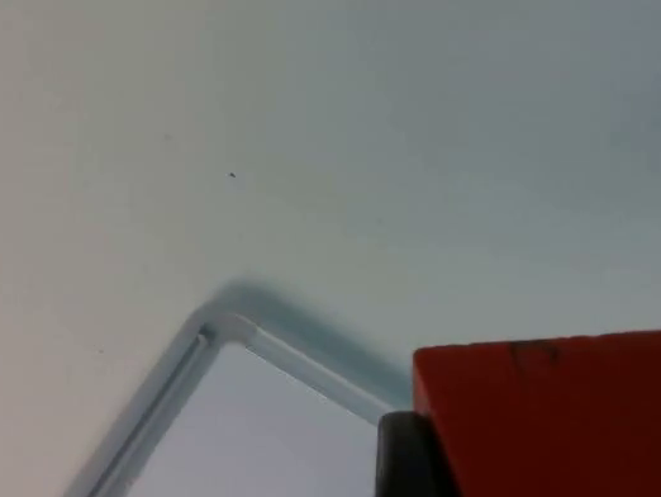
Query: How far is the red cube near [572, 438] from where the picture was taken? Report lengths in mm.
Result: 106 mm.
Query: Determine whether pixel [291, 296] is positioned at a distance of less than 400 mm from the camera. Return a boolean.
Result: True
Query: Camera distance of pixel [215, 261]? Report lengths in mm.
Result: 342 mm.
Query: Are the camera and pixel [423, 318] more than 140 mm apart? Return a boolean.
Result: True
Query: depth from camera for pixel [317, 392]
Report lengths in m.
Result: 0.315 m.
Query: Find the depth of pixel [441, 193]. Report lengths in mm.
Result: 390 mm.
